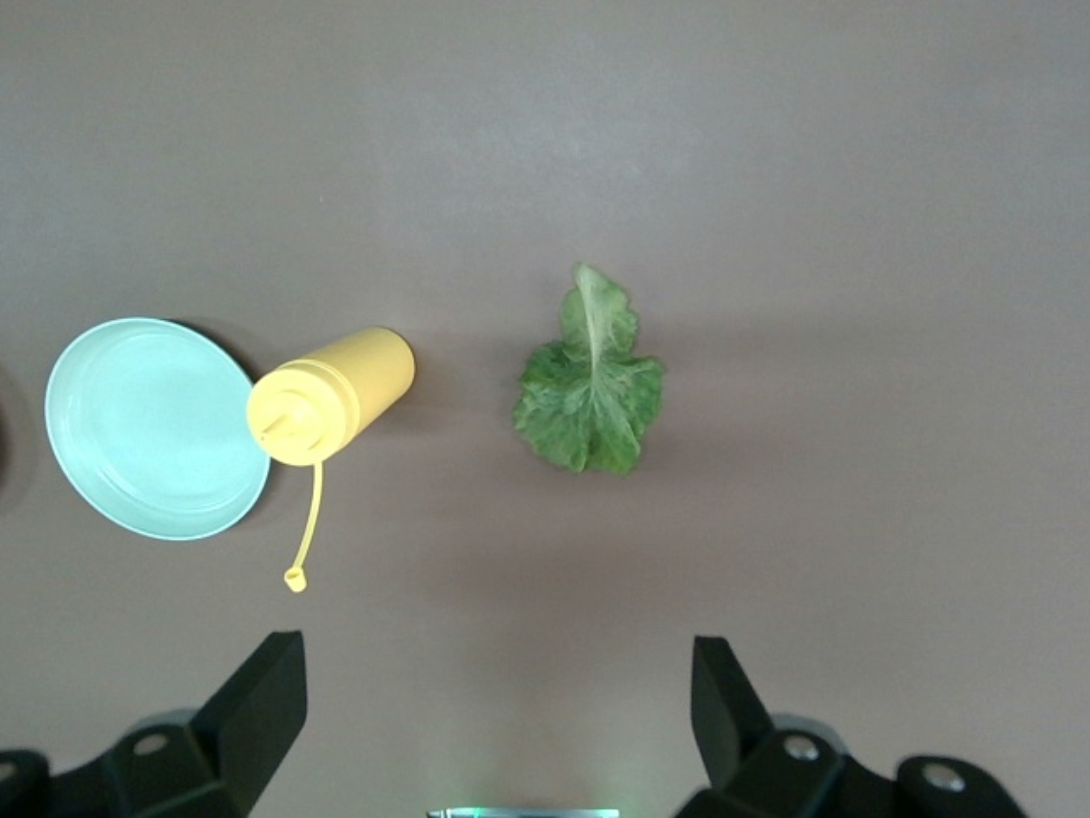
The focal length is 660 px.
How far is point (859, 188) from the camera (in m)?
0.492
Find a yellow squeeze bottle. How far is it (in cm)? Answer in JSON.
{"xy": [315, 401], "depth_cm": 39.2}
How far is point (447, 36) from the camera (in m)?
0.483
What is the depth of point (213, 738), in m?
0.112
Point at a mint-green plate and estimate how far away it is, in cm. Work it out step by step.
Pixel: (154, 442)
Edge pixels: (129, 319), (179, 540)
Size in pixels = √((179 - 129)² + (540 - 319)²) = 227 px
Physical size ≈ 19.8 cm
Distance = focal length × physical size / size in pixels = 660 × 19.8 / 227 = 57.6 cm
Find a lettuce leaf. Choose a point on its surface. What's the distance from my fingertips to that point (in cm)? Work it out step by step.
Where the fingertips would meet: pixel (505, 652), depth ≈ 16.4 cm
Lettuce leaf: pixel (588, 404), depth ≈ 53.7 cm
Forward = object depth - fingertip depth = 53.7 - 16.4 = 37.3 cm
Right of the fingertips ≈ 4.3 cm
Down from the fingertips ≈ -6.6 cm
Total distance = √(forward² + right² + down²) = √(37.3² + 4.3² + (-6.6)²) = 38.1 cm
